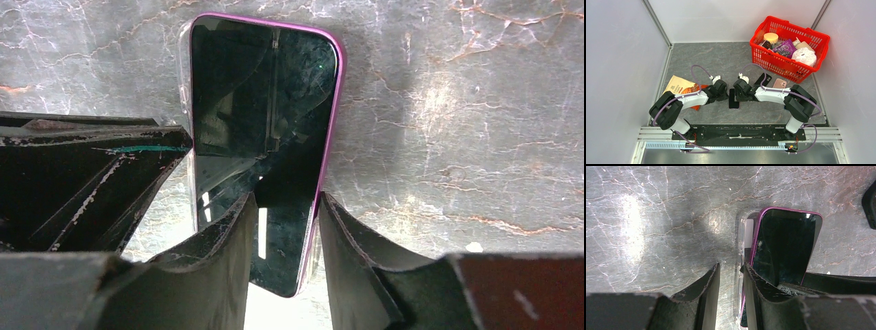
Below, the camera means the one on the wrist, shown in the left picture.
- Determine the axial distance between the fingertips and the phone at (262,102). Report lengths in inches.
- Approx. 1.0 inches.
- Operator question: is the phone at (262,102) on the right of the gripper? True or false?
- False.
